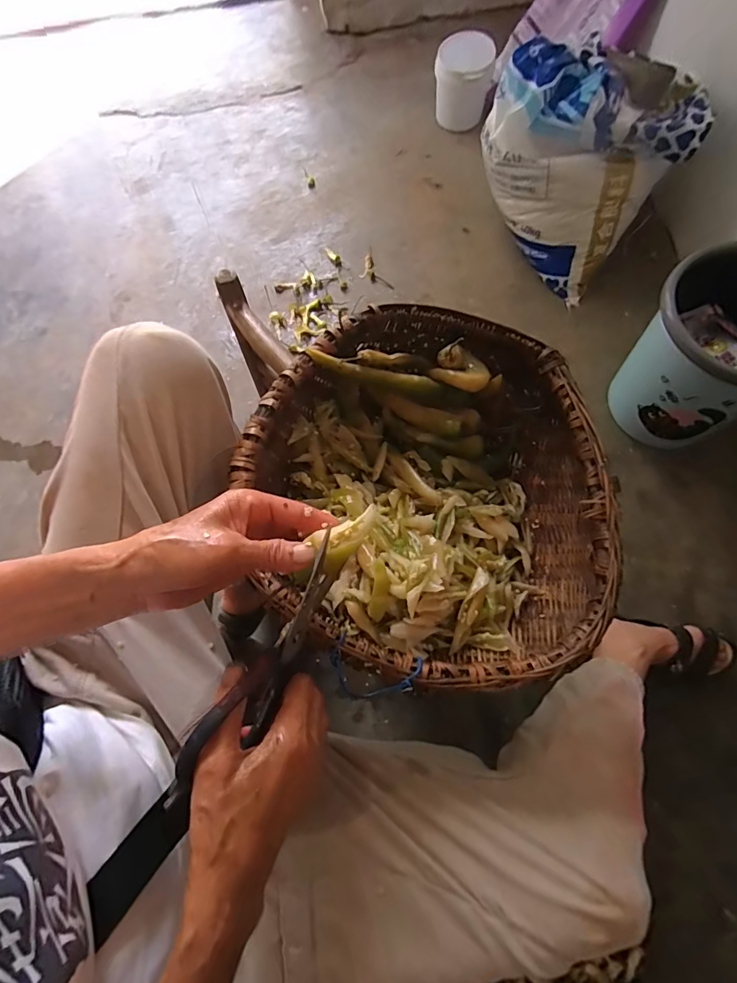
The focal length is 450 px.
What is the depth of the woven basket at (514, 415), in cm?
45.7
